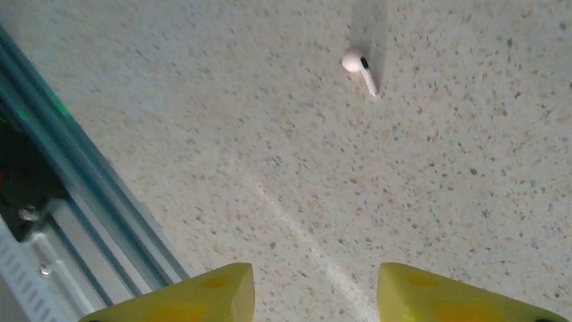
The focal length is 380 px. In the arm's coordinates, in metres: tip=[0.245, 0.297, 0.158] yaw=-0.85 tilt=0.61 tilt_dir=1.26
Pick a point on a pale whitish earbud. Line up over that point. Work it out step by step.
Pale whitish earbud: pixel (353, 60)
Where the gripper would land: (395, 210)
Error right in the picture ≈ -0.021 m
Error up in the picture ≈ 0.090 m
Picture right, in the arm's axes = (cos(yaw), sin(yaw)) = (cos(-0.85), sin(-0.85)) = (0.660, -0.751)
Picture up, in the arm's axes = (-sin(yaw), cos(yaw)) = (0.751, 0.660)
Move = error right · picture right + error up · picture up = -0.021 · (0.660, -0.751) + 0.090 · (0.751, 0.660) = (0.054, 0.075) m
New position = tip + move = (0.245, 0.297) + (0.054, 0.075) = (0.299, 0.372) m
Length of the move = √(0.054² + 0.075²) = 0.092 m
Lined up before moving (within 0.02 m)? 0.092 ≥ 0.02, so no
